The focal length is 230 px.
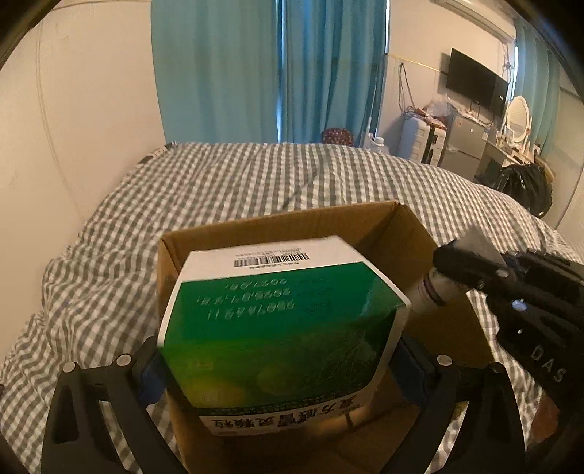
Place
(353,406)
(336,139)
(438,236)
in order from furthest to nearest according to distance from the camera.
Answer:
1. (336,139)
2. (438,236)
3. (353,406)

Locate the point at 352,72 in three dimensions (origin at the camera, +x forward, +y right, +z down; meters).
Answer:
(1.474, 0.615, -1.582)

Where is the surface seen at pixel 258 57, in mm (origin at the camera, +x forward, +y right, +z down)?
(1044, -158, -1238)

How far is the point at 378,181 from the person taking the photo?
1.259ft

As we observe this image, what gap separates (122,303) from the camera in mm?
212

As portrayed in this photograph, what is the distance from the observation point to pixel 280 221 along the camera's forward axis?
6.41 inches

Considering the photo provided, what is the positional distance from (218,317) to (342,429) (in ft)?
0.565

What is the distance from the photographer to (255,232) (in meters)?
0.161

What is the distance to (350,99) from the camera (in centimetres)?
168.4

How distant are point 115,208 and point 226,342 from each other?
14.97 inches

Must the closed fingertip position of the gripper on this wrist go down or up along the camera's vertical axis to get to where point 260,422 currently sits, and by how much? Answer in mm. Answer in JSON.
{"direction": "down", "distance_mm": 50}

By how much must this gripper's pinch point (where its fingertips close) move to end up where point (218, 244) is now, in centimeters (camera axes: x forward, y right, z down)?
(2.6, -4.6, -3.8)

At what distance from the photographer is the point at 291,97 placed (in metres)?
1.706

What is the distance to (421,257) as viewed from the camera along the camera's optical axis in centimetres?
17.8

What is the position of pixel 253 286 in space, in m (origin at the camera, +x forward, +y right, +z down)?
(0.092, -0.012, 0.015)

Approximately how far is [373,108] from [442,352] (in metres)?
2.127

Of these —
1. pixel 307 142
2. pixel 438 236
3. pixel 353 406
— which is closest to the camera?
pixel 353 406

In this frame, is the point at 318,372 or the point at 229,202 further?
the point at 229,202

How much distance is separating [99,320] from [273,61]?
1964mm

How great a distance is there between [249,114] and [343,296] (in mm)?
1371

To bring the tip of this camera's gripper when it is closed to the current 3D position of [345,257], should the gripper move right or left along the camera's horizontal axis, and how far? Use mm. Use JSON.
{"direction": "right", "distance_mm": 31}

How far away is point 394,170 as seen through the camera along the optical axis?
16.08 inches

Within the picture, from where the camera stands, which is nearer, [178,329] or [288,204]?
[178,329]

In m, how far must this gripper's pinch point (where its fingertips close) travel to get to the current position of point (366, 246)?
0.134

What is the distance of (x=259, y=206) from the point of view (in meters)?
0.341

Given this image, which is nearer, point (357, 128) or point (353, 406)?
point (353, 406)
